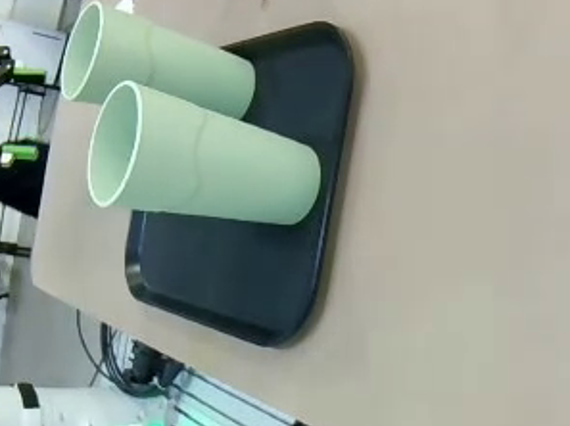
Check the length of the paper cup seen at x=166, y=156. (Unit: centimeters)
around 17.2 cm
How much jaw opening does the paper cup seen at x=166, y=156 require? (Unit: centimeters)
around 7.3 cm
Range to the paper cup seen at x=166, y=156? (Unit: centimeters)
around 43.4 cm
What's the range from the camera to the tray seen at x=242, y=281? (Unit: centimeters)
around 60.1 cm
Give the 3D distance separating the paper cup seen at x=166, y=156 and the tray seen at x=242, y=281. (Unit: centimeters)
around 18.5 cm
